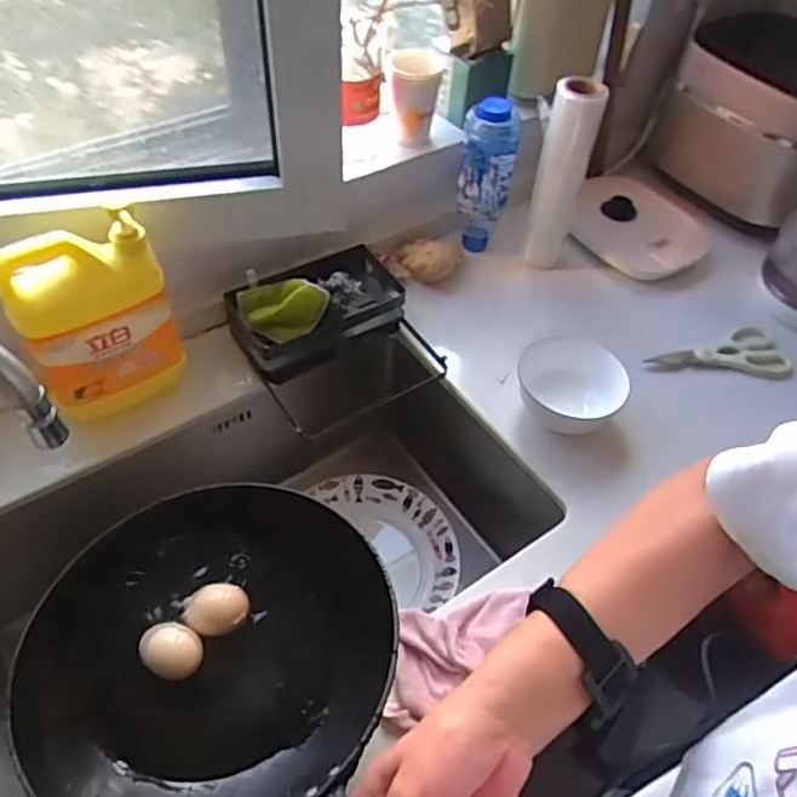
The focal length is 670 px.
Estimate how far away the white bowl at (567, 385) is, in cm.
78.7
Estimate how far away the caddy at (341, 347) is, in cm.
81.9
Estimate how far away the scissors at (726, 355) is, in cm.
87.2
